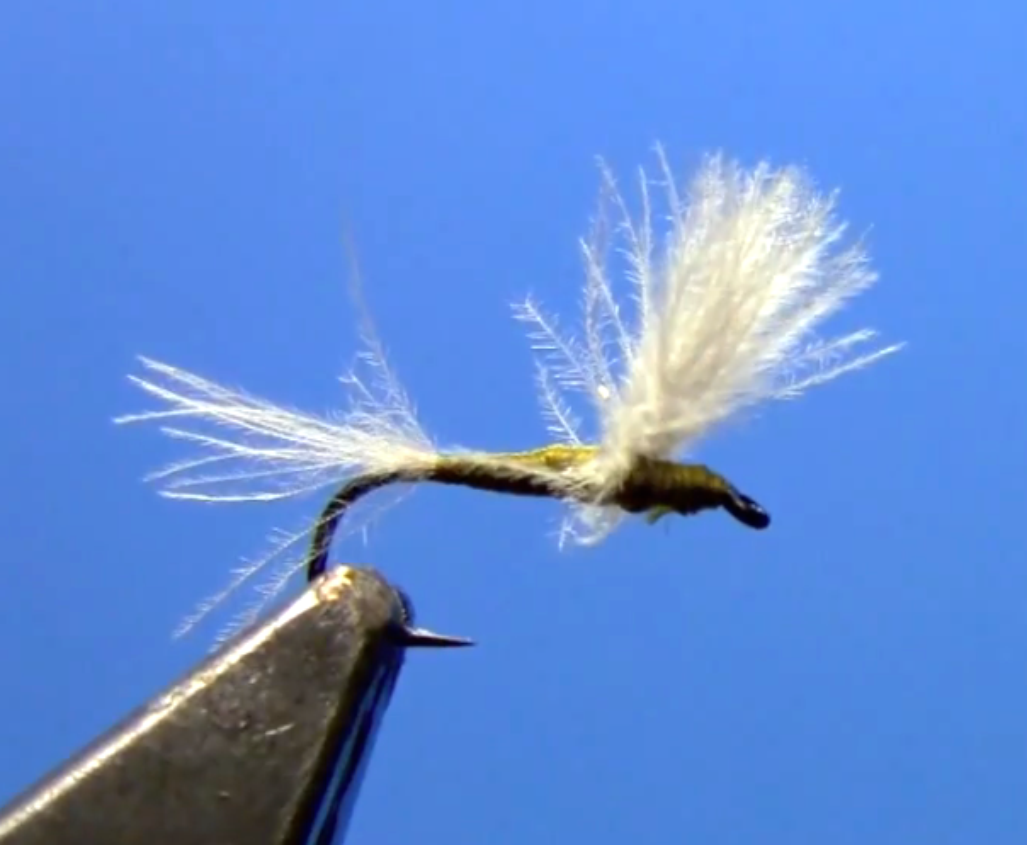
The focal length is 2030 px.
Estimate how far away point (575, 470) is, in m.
0.04
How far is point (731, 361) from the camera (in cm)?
4.4
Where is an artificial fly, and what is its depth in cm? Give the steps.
Pixel: (621, 369)
Endpoints: (165, 492), (873, 274)
Apparent size = sqrt((873 - 165)^2 + (492 - 274)^2) = 741 px
Real size ≈ 1.6 cm
Depth = focal length * real size / apparent size = 2030 * 1.6 / 741 = 4.4 cm
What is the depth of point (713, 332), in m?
0.04
